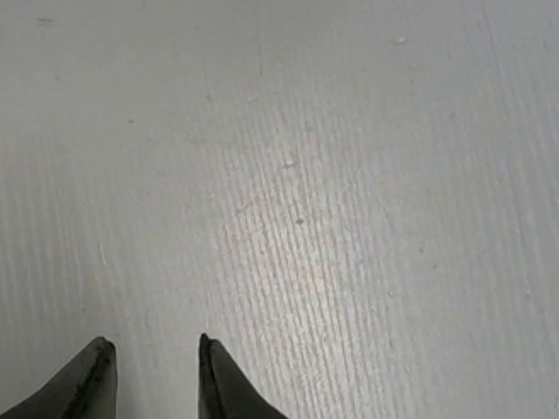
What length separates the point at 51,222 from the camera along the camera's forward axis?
0.270 meters

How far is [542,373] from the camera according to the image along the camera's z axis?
0.936ft

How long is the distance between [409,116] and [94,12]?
5.59 inches

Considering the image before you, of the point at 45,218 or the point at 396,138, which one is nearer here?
the point at 45,218

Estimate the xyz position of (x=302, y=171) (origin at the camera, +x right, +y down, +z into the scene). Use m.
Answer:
(0.009, -0.016, 0.288)

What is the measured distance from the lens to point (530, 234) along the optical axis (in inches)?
11.64

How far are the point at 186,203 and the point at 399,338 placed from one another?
0.104m

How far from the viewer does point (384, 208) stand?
0.950ft

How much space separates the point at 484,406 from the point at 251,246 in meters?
0.116

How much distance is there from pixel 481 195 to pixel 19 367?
205 mm

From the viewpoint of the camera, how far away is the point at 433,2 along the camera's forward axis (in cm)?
31.0

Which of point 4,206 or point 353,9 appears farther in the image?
point 353,9

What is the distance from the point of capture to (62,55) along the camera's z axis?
0.931 ft

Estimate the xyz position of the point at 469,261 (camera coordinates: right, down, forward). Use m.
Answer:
(0.078, 0.022, 0.290)

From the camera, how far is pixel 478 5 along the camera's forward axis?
1.024ft

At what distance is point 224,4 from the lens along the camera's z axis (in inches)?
11.72

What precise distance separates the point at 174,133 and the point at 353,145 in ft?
0.248

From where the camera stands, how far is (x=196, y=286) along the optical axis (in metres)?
0.273

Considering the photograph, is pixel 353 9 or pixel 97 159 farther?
pixel 353 9

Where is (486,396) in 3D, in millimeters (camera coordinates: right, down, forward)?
(84, 77, 280)

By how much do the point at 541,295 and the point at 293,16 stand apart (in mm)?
157
